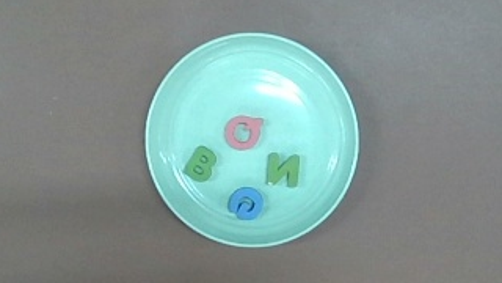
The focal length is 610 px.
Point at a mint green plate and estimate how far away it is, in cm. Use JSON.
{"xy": [253, 128], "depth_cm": 58.1}
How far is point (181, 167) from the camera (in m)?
0.58
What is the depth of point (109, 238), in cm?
60.9
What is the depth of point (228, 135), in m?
0.58
